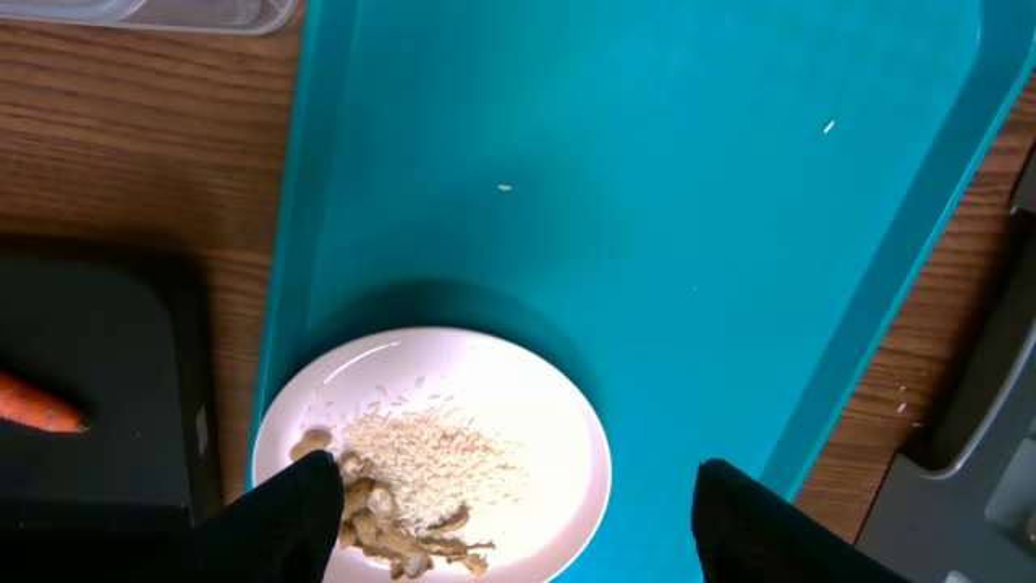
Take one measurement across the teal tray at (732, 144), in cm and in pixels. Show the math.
Physical span ≈ 31.1 cm
Opposite edges: (271, 290), (907, 290)
Apparent span = 907 - 271 = 636 px
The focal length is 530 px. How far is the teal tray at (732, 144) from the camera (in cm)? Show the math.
Depth = focal length × physical span / apparent span = 530 × 31.1 / 636 = 25.9 cm
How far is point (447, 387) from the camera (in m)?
0.27
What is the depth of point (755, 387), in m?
0.29
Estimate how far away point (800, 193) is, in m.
0.25
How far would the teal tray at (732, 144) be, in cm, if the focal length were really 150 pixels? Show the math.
Depth = focal length × physical span / apparent span = 150 × 31.1 / 636 = 7.3 cm
